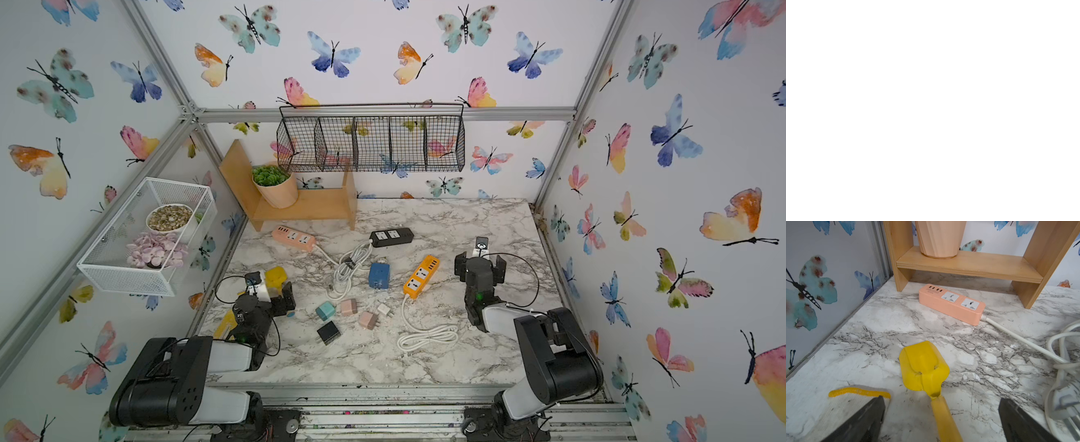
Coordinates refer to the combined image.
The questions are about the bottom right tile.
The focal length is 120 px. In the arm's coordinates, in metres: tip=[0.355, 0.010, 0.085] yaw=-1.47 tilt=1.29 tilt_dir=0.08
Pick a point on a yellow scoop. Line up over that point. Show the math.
Yellow scoop: at (924, 367)
Spot straight below the gripper: (937, 423)
Gap right in the image ≈ -0.021 m
Gap up in the image ≈ 0.060 m
Image right, in the arm's axes = (cos(yaw), sin(yaw)) = (cos(-1.47), sin(-1.47)) = (0.101, -0.995)
Image up, in the arm's axes = (-sin(yaw), cos(yaw)) = (0.995, 0.101)
Move = gap right × image right + gap up × image up = -0.021 × (0.101, -0.995) + 0.060 × (0.995, 0.101) = (0.058, 0.027) m
Goal = tip + move = (0.355, 0.010) + (0.058, 0.027) = (0.413, 0.037) m
Distance to move = √(0.058² + 0.027²) = 0.064 m
Lined up to begin with (within 0.02 m)? 0.064 ≥ 0.02, so no
